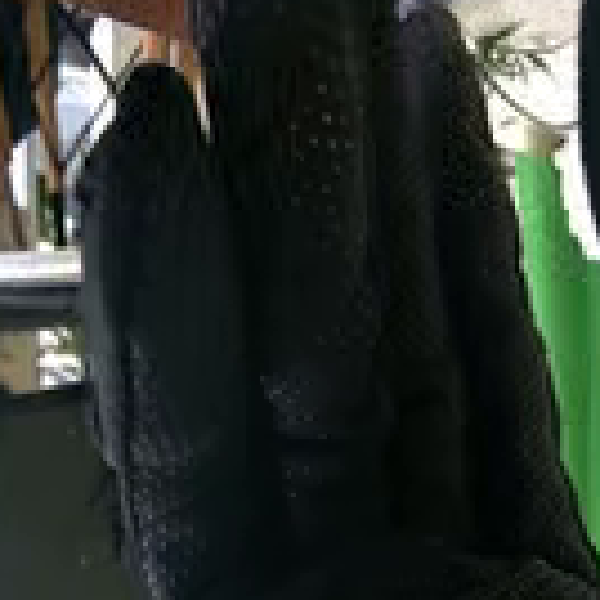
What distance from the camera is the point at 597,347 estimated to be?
1221 millimetres

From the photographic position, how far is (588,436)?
4.060 feet

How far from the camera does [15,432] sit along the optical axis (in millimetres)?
783

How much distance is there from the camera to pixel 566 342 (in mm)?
1264

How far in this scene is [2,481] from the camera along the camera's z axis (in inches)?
30.18

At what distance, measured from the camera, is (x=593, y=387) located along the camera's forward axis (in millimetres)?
1231

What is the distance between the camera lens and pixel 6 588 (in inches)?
29.46

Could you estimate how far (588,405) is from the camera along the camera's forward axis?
123.8 centimetres

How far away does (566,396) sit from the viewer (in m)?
1.27
